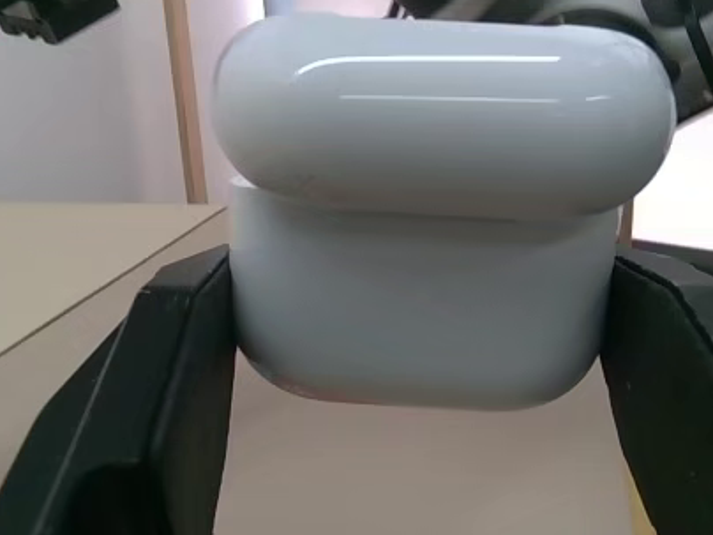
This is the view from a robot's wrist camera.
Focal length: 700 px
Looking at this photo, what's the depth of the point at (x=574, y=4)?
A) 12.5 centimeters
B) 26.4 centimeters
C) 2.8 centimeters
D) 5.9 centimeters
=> B) 26.4 centimeters
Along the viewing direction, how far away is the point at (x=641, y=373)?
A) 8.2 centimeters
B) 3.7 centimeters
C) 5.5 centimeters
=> A) 8.2 centimeters
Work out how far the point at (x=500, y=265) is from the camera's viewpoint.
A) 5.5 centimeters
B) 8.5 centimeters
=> B) 8.5 centimeters
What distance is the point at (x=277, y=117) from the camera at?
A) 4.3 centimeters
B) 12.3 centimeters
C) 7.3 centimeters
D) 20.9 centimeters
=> C) 7.3 centimeters
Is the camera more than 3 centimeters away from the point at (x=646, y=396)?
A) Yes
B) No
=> A) Yes
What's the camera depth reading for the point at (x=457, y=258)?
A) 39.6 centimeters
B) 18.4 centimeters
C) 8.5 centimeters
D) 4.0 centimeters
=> C) 8.5 centimeters
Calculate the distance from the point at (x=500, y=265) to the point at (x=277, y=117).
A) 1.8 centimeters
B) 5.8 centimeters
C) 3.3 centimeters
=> C) 3.3 centimeters
